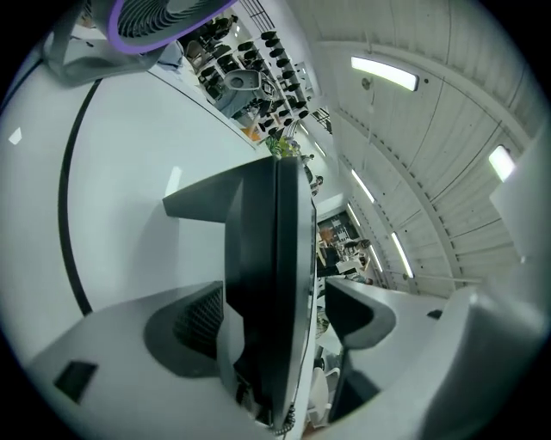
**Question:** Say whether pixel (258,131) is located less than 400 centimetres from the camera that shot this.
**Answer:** Yes

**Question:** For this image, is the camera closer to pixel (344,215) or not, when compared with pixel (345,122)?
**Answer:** No

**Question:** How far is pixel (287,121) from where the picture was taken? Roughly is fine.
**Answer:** 260 centimetres

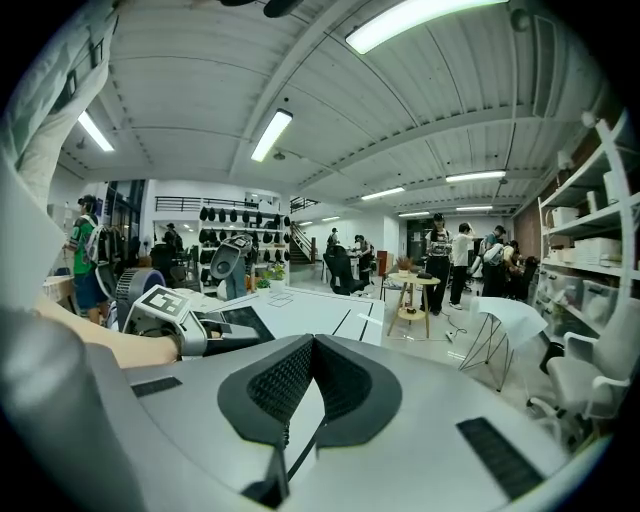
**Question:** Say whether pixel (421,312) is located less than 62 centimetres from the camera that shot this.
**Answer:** No

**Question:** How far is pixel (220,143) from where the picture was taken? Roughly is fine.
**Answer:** 197 centimetres

